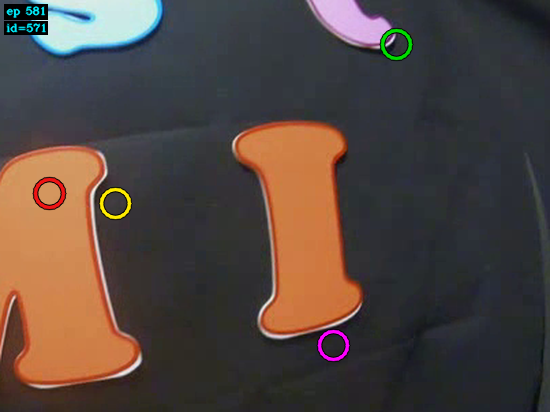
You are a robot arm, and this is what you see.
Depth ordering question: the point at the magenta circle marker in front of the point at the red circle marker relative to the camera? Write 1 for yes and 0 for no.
0

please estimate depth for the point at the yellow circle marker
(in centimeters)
45.5 centimetres.

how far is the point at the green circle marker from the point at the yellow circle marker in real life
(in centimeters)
58.0 centimetres.

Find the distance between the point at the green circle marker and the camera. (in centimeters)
71.2 centimetres.

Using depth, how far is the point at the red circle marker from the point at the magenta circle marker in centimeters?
42.1 centimetres.

